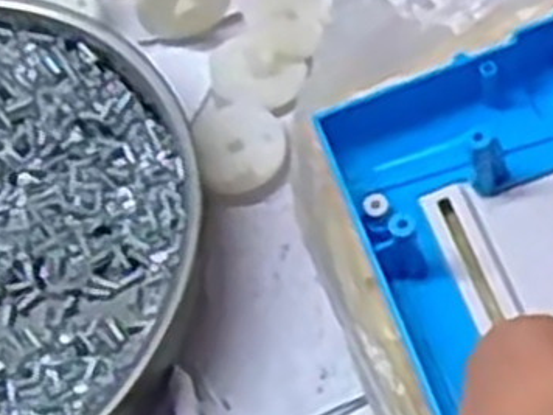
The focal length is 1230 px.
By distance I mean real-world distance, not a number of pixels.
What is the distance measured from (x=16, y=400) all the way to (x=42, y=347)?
0.013m

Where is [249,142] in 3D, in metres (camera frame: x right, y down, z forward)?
(-0.006, -0.015, 0.292)

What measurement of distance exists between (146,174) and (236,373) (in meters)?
0.053

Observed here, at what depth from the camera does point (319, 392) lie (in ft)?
0.857

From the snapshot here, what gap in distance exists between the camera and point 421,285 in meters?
0.231

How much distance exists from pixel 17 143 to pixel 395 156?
9.9cm

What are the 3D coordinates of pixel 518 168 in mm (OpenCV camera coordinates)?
(48, -8, 240)

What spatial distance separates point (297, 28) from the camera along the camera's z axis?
308mm

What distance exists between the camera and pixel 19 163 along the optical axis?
0.298 meters

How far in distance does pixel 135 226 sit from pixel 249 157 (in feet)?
0.100

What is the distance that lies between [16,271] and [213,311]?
4.6cm

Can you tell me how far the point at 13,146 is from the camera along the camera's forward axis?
0.298m

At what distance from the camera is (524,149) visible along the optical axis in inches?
9.52

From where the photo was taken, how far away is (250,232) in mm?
287

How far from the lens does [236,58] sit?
0.305 m

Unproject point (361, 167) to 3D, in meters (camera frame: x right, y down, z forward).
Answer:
(0.017, -0.008, 0.247)

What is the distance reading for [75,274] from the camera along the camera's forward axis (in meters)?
0.285

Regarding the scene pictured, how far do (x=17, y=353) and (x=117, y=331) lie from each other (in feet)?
0.074

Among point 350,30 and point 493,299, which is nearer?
point 493,299
